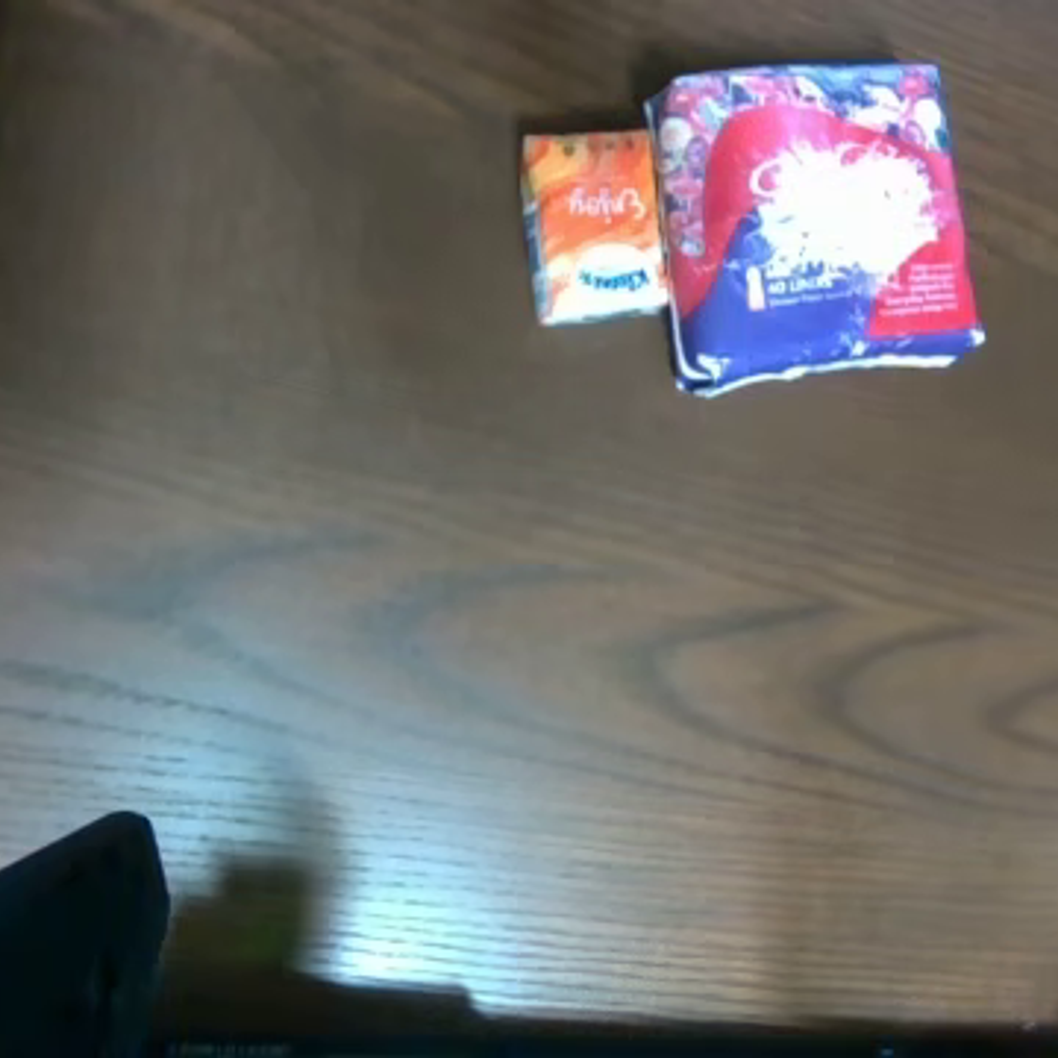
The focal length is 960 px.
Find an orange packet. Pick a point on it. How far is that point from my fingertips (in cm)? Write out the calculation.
Where the fingertips would meet: pixel (607, 868), depth: about 9.5 cm
Orange packet: pixel (589, 177), depth: about 38.9 cm
Forward = object depth - fingertip depth = 38.9 - 9.5 = 29.4 cm
Right of the fingertips: about -1.0 cm
Down from the fingertips: about -17.8 cm
Total distance = sqrt(forward^2 + right^2 + down^2) = sqrt(29.4^2 + (-1.0)^2 + (-17.8)^2) = 34.4 cm
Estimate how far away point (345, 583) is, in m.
0.400
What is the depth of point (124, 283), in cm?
37.7
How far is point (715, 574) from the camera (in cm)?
44.1
